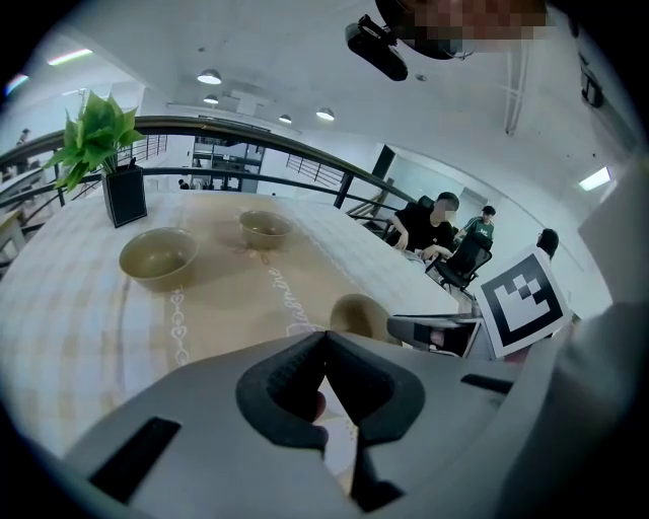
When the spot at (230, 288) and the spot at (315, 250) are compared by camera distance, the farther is the spot at (315, 250).
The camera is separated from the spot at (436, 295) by 479 millimeters.
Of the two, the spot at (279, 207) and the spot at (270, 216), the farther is the spot at (279, 207).
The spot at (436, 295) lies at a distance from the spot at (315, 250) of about 468 millimeters.
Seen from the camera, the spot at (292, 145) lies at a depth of 688 millimeters.
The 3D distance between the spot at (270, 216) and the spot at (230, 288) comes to 203 millimeters.
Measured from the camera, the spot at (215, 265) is 236 millimeters away.
